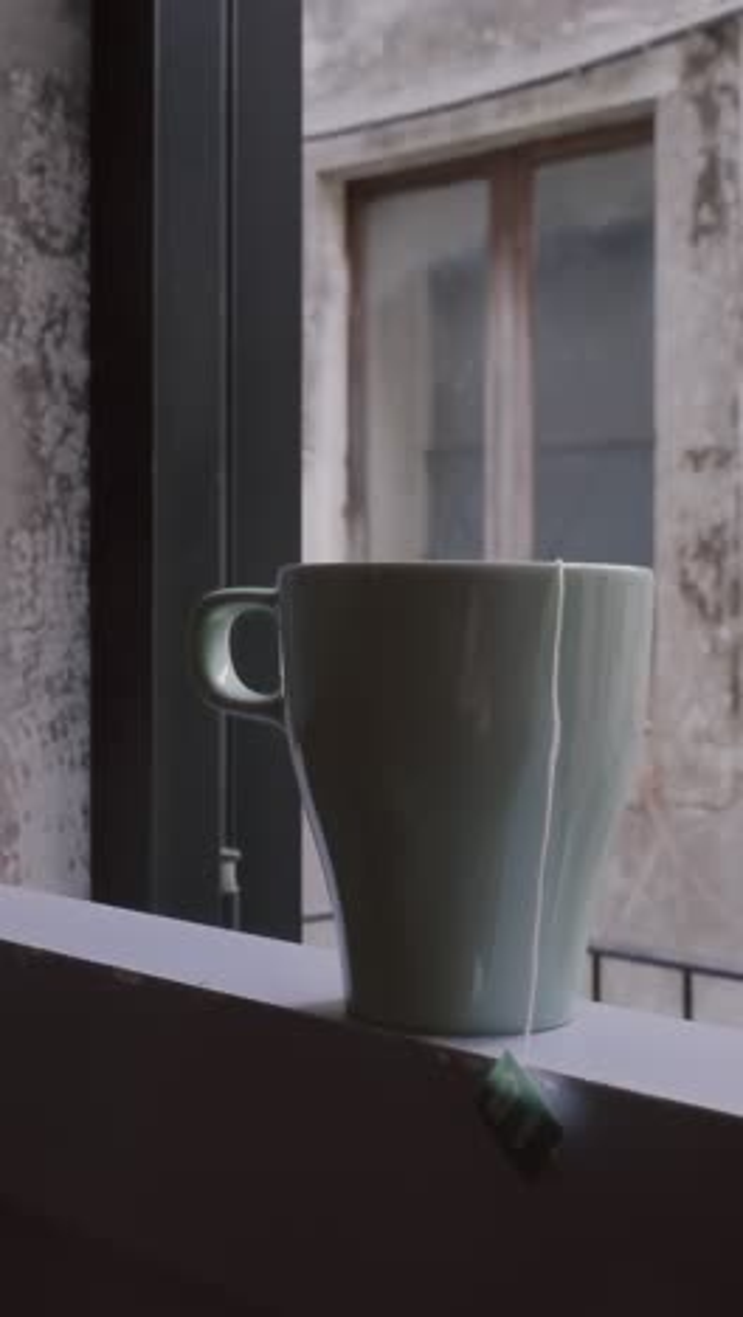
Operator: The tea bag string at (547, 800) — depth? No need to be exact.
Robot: About 539 mm
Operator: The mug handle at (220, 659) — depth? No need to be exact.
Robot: About 612 mm
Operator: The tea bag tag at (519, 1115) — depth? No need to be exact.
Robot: About 529 mm
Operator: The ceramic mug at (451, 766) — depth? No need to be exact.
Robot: About 538 mm
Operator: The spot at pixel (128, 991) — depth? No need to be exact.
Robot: About 629 mm
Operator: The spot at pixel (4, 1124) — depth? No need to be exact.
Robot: About 672 mm
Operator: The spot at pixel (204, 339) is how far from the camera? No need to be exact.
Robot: About 848 mm
